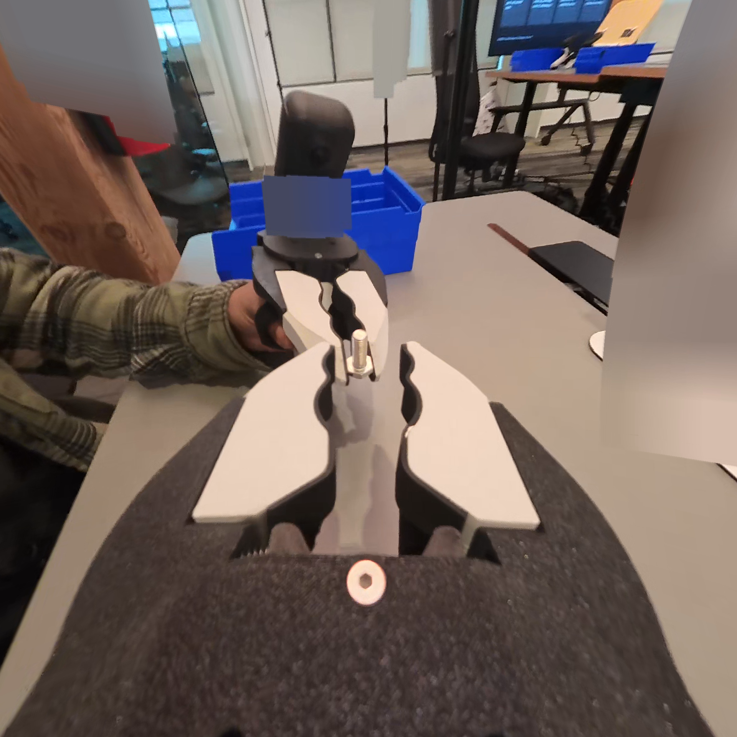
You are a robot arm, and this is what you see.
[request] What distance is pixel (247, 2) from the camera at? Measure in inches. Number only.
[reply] 127.1
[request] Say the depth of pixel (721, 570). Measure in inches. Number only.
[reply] 7.9
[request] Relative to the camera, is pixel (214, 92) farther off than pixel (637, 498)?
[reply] yes
